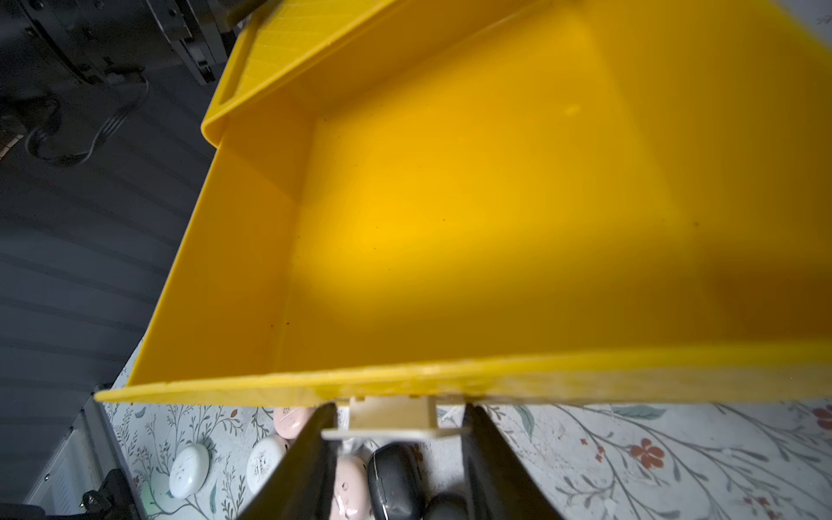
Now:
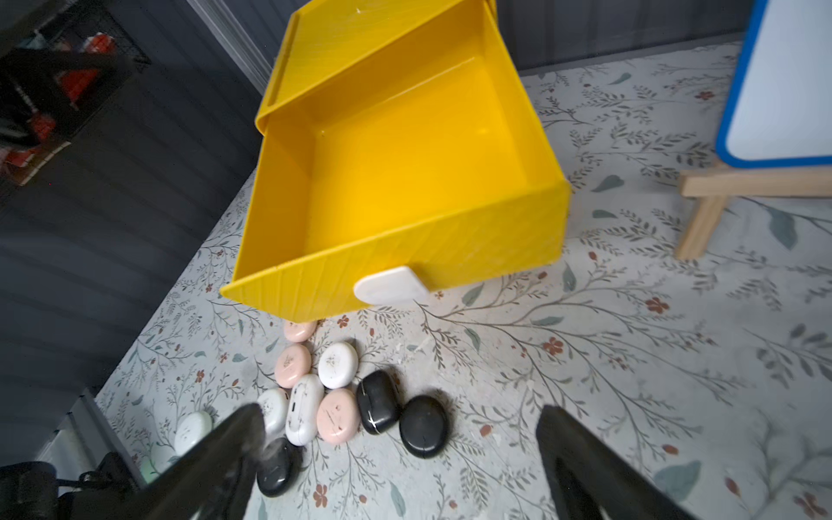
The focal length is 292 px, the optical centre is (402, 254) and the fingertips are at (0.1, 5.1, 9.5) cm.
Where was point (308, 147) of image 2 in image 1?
[297, 151]
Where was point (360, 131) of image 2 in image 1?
[376, 120]
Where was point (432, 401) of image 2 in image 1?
[467, 508]
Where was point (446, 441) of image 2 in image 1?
out of view
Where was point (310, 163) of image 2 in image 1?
[300, 176]
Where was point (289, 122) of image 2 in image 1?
[265, 116]
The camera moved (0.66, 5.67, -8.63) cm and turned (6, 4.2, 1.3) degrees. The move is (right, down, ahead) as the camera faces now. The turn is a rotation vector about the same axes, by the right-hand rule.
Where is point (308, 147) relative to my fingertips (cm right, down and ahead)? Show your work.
Match in image 1: (297, 151)
Lens distortion: small
Without the rotation = (297, 151) rotated by (-6, -4.2, -1.3) degrees = (274, 184)
Disparity in y = 184 − 147 = 37 px
Pixels from centre = 184 − 254 = -70 px
Depth = (focal length × move down − pixels from centre × move ahead) / disparity = (292 × 5.67 − (-70) × (-8.63)) / 37 = (1655.64 − 604.1) / 37 = 1051.54 / 37 = 28.4 cm
Right of the camera ≈ -9.1 cm
Down from the camera ≈ -9.6 cm
Offset = (right, down, depth) − fingertips = (-9.1, -9.6, 28.4) − (0.1, 5.1, 9.5) = (-9.2, -14.7, 18.9) cm
Is that point where the fingertips would close? no
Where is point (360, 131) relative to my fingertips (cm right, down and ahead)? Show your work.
Match in image 1: (376, 120)
Lens distortion: small, but non-square pixels can throw off triangulation
Depth by eye ≈ 28.5 cm
Right of the camera ≈ -4.1 cm
Down from the camera ≈ -11.2 cm
Offset = (right, down, depth) − fingertips = (-4.1, -11.2, 28.5) − (0.1, 5.1, 9.5) = (-4.2, -16.3, 19.0) cm
Is that point where the fingertips would close? no
